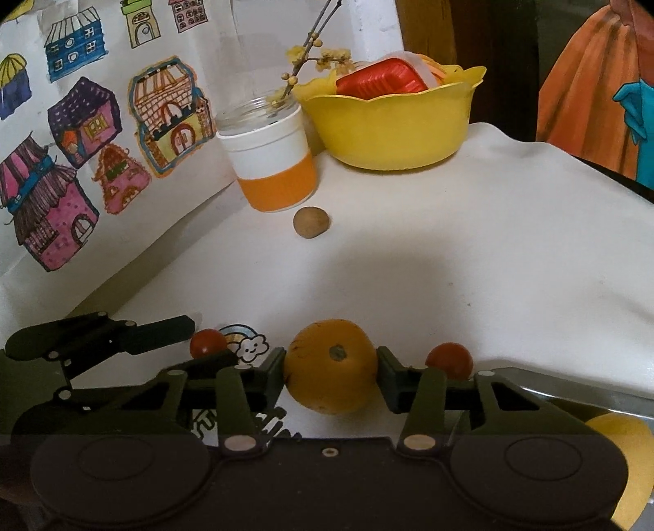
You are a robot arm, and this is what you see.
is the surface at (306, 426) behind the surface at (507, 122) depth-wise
no
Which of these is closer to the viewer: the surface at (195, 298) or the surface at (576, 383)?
the surface at (576, 383)
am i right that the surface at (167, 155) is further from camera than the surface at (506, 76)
no
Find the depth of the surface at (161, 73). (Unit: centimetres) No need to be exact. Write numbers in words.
nineteen centimetres
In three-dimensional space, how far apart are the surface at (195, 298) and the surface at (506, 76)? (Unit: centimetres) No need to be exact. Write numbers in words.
sixty-four centimetres
